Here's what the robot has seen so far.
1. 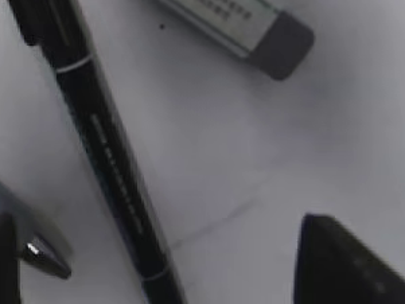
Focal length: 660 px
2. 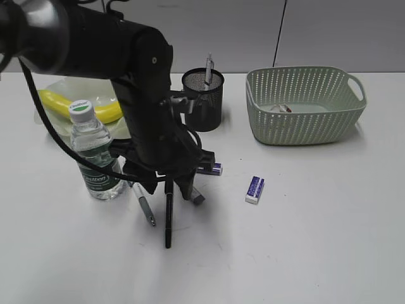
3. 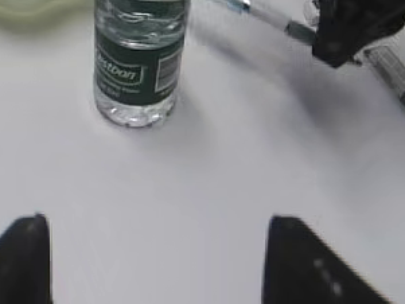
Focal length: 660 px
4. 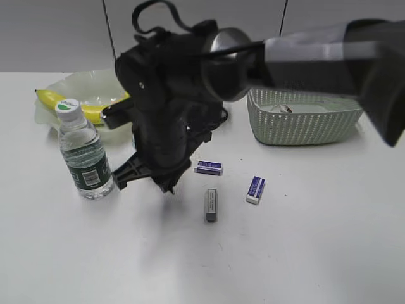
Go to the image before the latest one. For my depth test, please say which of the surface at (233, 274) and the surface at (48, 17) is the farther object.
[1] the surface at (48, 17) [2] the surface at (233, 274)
[1] the surface at (48, 17)

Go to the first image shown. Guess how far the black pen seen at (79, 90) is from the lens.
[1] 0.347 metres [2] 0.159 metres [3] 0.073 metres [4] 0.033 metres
[2] 0.159 metres

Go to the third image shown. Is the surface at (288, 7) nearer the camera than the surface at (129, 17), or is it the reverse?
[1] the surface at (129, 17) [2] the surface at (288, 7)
[1] the surface at (129, 17)

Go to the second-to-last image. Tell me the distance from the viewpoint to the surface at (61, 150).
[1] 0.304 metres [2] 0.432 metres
[2] 0.432 metres

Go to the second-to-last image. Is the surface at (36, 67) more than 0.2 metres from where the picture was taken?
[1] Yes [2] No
[1] Yes

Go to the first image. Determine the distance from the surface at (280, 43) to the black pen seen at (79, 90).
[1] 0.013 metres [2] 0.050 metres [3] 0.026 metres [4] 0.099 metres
[2] 0.050 metres

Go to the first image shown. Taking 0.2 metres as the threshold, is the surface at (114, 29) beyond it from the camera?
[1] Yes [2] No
[2] No

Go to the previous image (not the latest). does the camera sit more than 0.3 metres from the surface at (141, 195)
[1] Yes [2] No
[1] Yes

